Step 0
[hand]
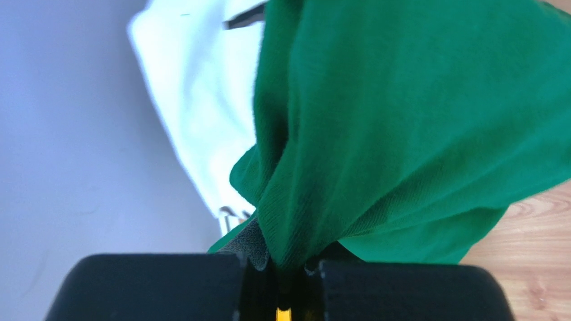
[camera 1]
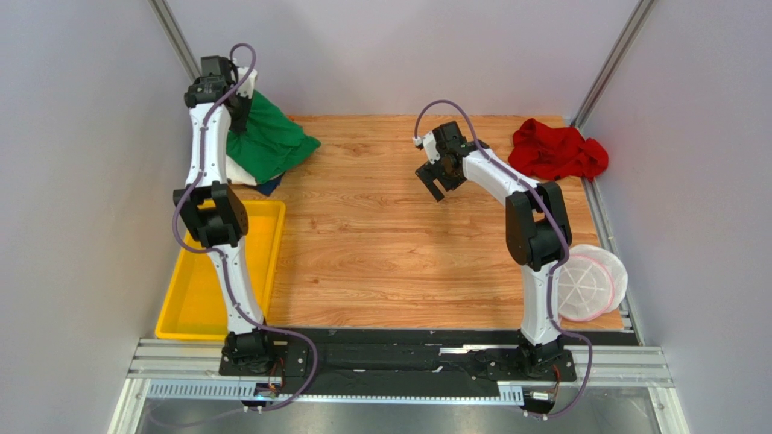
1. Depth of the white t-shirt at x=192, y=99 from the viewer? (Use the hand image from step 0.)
24 centimeters.
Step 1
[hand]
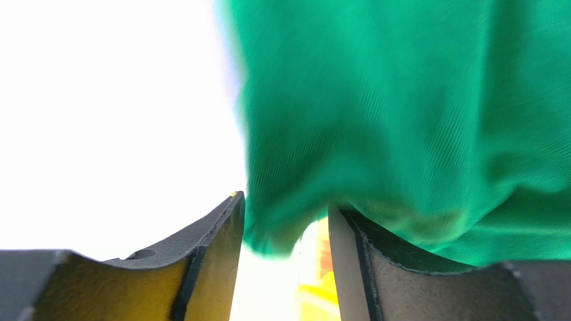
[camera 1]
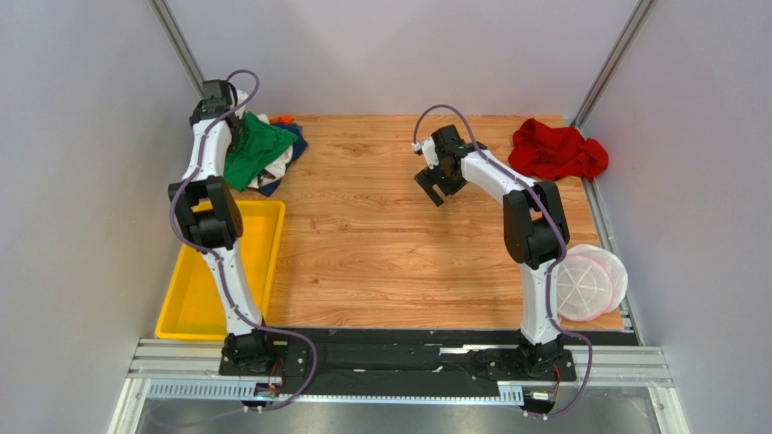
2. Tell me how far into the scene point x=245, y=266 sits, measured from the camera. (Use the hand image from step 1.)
About 31 centimeters.
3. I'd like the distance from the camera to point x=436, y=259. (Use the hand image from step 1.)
7 centimeters from the camera.
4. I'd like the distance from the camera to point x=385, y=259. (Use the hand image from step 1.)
Approximately 7 centimeters.
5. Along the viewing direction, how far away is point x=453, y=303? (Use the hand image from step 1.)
About 4 centimeters from the camera.
